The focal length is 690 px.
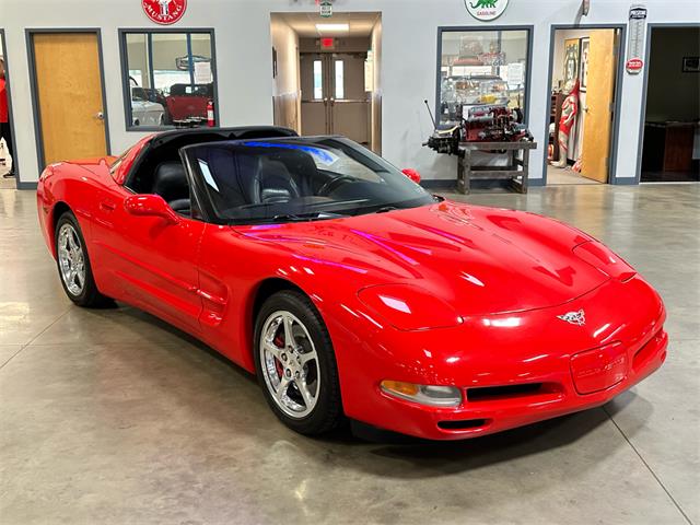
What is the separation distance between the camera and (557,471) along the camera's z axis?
2.56m

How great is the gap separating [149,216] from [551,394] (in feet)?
7.10

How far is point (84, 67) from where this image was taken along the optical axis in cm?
1047

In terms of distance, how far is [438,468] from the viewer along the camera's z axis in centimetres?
258

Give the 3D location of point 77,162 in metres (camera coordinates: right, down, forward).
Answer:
(-1.89, -0.69, 4.80)

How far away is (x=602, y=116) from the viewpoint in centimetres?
1102

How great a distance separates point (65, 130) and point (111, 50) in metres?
1.48

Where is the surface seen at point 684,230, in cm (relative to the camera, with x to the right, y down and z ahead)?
(348, -34, 723)

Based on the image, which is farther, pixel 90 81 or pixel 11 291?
pixel 90 81

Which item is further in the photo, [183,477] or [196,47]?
[196,47]

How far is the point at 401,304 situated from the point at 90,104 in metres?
9.53

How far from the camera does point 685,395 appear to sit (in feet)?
10.6

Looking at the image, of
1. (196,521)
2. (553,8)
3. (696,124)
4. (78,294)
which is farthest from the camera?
(696,124)

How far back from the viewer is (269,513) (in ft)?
7.61

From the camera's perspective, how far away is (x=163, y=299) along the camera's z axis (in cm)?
358

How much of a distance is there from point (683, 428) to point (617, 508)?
0.76 meters

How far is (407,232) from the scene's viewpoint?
3113 millimetres

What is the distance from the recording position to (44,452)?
2.75 meters

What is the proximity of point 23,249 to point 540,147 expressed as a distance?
24.4 ft

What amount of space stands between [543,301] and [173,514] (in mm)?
1510

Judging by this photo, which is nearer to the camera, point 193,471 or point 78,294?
point 193,471

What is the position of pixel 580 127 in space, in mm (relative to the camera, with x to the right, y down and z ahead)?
(4297, -2521, 12938)

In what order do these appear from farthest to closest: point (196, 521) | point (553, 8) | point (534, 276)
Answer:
point (553, 8) > point (534, 276) > point (196, 521)
